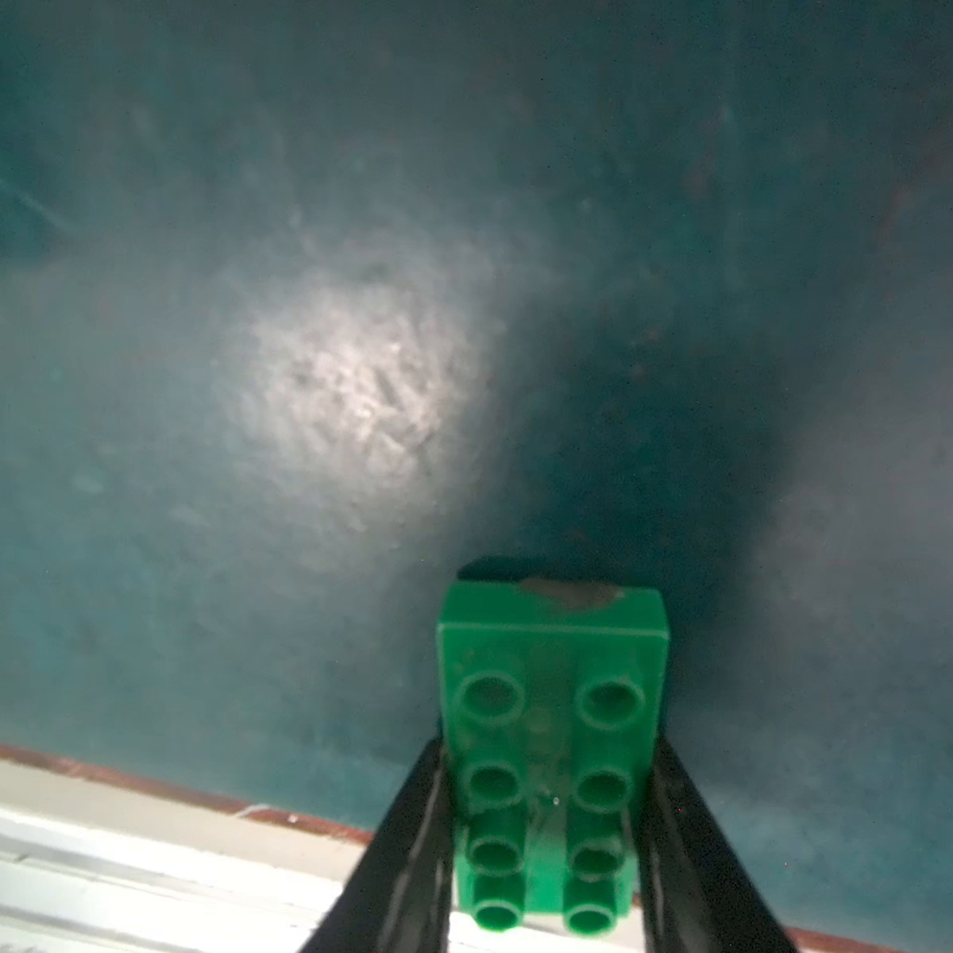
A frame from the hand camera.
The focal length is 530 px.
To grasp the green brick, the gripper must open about 3.0cm.
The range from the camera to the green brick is 7.4cm.
